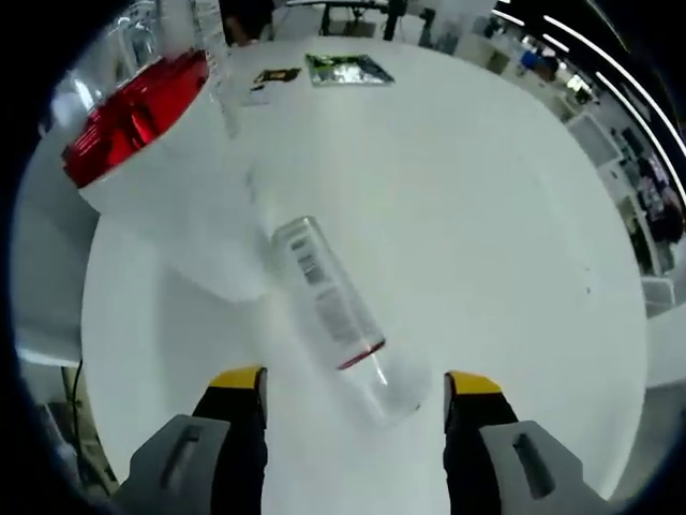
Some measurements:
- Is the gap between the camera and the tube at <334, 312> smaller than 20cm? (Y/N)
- Y
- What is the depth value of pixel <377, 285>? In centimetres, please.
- It's roughly 14.8cm from the lens.
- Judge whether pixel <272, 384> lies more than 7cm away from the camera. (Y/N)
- Y
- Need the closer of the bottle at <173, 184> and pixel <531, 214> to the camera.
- Pretty sure it's the bottle at <173, 184>.
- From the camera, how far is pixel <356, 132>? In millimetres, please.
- 197mm, roughly.
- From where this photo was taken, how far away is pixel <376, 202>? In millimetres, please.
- I'd estimate 170mm.
